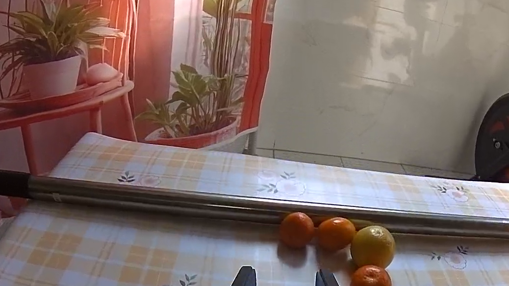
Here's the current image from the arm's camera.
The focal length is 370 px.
1. Suppose a fan blew on the lemon from the side that faces away from the centre of the picture. Which way would it get pushed, right or left?
left
2. Suppose the lemon leans over sideways onto the tangerine at (296,228). Which side of the lemon should be propped, left or right, camera's view?
left
